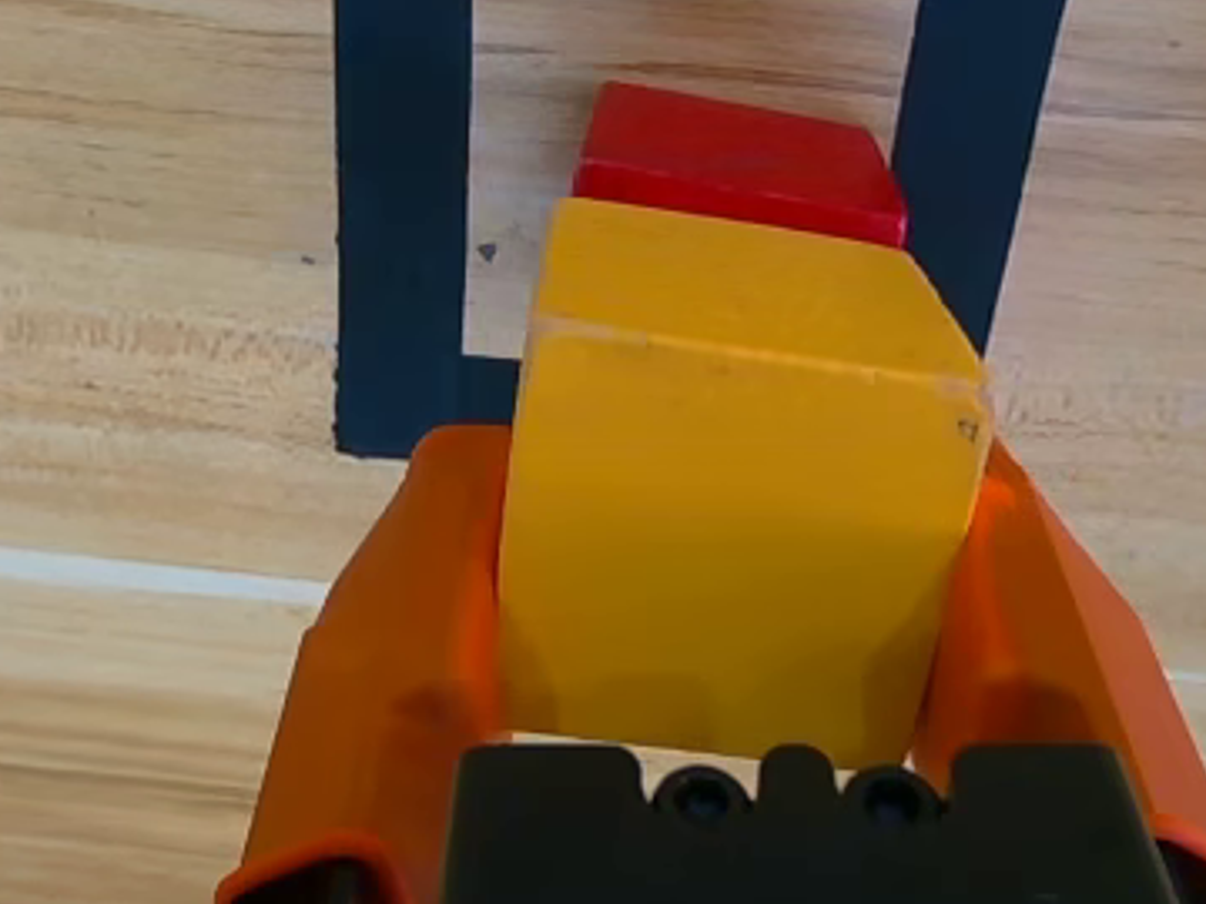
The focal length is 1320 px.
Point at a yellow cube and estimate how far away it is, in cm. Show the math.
Position in the image: (755, 406)
Edges: (510, 457), (965, 522)
Apparent size = sqrt((965 - 510)**2 + (522 - 457)**2) = 460 px
True size ~ 4.1 cm
Distance = focal length * true size / apparent size = 1320 * 4.1 / 460 = 11.8 cm
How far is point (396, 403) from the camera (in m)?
0.214
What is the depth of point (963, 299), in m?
0.201
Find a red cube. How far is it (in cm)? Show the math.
Position in the image: (664, 148)
Edges: (588, 137), (895, 186)
Apparent size = sqrt((895 - 588)**2 + (186 - 137)**2) = 311 px
True size ~ 3.9 cm
Distance = focal length * true size / apparent size = 1320 * 3.9 / 311 = 16.6 cm
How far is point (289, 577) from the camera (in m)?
0.230
